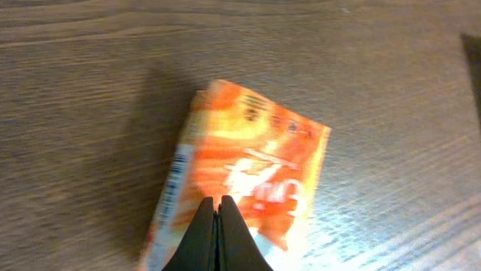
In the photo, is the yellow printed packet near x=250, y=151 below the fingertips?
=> No
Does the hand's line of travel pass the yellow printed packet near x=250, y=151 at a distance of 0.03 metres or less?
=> Yes
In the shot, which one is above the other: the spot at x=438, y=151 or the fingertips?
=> The spot at x=438, y=151
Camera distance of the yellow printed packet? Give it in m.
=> 0.112
